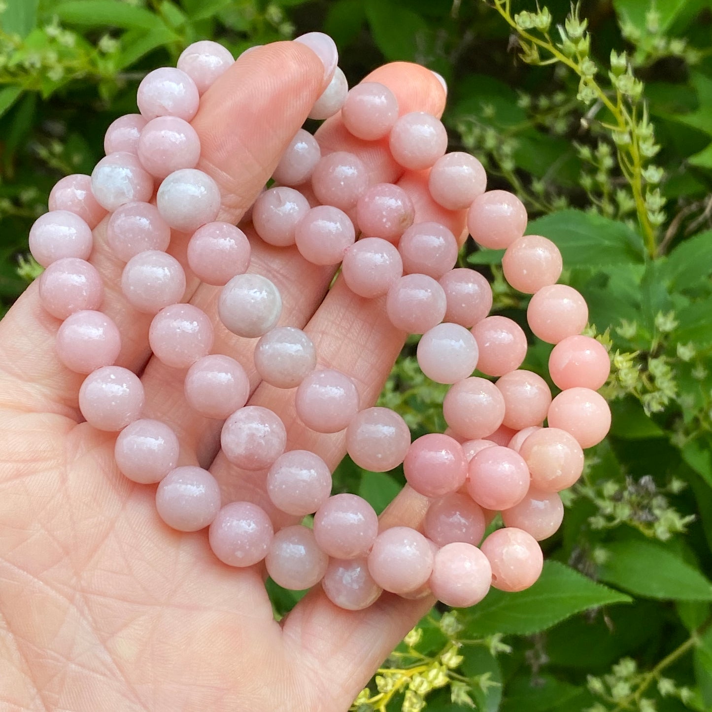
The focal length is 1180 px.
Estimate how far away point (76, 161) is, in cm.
25.1
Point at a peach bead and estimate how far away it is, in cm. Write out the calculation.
Location: (553, 458)
Opposite edges: (537, 430), (568, 486)
Size in the image = sqrt((568 - 537)^2 + (486 - 430)^2) = 64 px
Actual size: about 1.0 cm
Depth = focal length * actual size / size in the image = 1180 * 1.0 / 64 = 18.4 cm
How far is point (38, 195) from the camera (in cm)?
25.2
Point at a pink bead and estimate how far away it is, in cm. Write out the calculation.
Location: (146, 451)
Opposite edges: (120, 471), (172, 430)
Size in the image = sqrt((172 - 120)^2 + (471 - 430)^2) = 66 px
Actual size: about 1.0 cm
Depth = focal length * actual size / size in the image = 1180 * 1.0 / 66 = 17.9 cm
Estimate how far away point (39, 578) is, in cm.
18.1
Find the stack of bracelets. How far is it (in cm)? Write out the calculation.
Location: (286, 357)
Opposite edges: (102, 161), (559, 524)
Size in the image = sqrt((559 - 102)^2 + (524 - 161)^2) = 584 px
Actual size: about 9.6 cm
Depth = focal length * actual size / size in the image = 1180 * 9.6 / 584 = 19.4 cm
